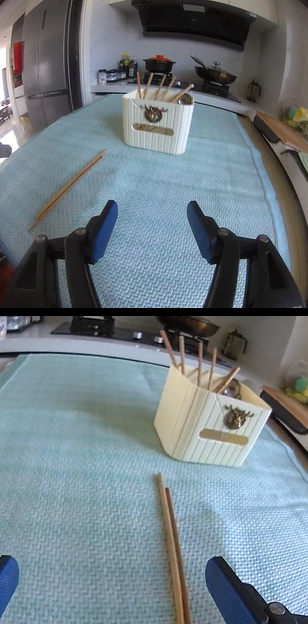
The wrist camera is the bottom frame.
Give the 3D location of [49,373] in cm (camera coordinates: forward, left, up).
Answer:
(54.2, 26.2, 26.1)

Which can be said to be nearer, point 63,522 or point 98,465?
point 63,522

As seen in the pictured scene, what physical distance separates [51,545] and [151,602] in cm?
11.4

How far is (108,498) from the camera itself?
28.0 centimetres

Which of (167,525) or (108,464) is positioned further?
(108,464)

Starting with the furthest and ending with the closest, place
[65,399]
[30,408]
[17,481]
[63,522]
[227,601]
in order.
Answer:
[65,399]
[30,408]
[17,481]
[63,522]
[227,601]

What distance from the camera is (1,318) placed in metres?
0.578

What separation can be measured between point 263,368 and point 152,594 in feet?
4.040

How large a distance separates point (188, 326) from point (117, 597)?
3.384ft

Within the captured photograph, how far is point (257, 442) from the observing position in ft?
1.748

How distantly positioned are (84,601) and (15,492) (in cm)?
15.4

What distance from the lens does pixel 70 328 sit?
0.819 metres

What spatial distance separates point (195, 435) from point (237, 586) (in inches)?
11.12

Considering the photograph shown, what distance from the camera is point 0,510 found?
0.219 metres

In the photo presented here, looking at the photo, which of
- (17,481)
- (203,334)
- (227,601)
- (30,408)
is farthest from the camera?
(203,334)

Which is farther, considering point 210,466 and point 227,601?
point 210,466

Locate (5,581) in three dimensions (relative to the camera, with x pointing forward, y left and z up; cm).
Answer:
(8.2, 6.5, -5.0)

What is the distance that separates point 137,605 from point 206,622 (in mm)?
73

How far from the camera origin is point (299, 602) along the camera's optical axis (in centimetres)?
23.7

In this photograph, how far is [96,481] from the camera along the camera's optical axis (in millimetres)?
297

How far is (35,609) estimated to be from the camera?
0.514 ft

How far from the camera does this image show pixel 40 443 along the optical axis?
1.062ft

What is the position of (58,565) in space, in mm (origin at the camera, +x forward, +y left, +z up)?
(198, 88, -90)
